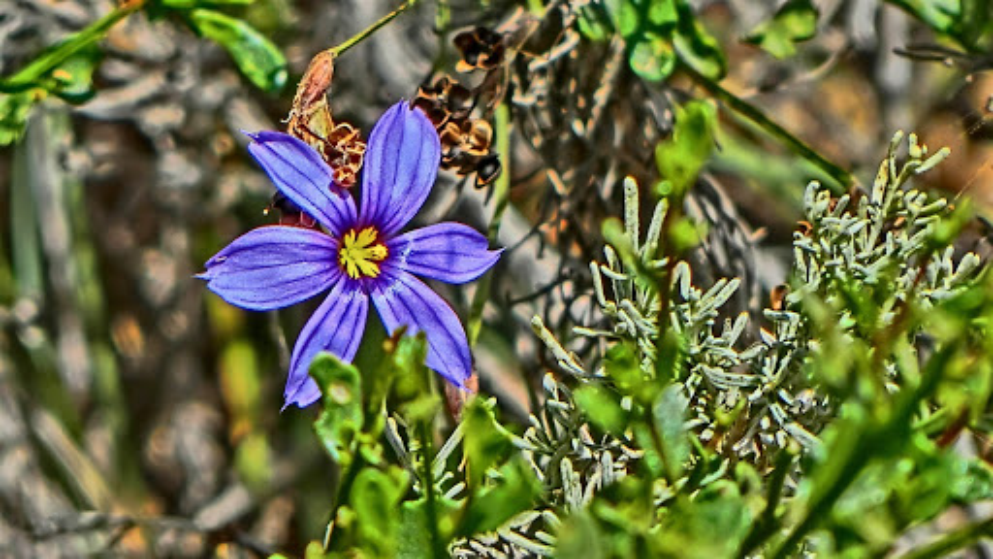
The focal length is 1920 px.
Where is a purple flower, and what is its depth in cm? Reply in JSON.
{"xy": [357, 253], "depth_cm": 18.9}
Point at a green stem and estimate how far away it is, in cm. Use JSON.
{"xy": [495, 220], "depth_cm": 20.8}
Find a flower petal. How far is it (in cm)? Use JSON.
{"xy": [274, 268], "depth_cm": 18.1}
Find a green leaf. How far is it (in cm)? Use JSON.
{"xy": [338, 406], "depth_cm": 15.6}
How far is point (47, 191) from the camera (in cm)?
27.6
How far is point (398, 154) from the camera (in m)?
0.186
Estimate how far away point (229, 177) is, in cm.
27.5
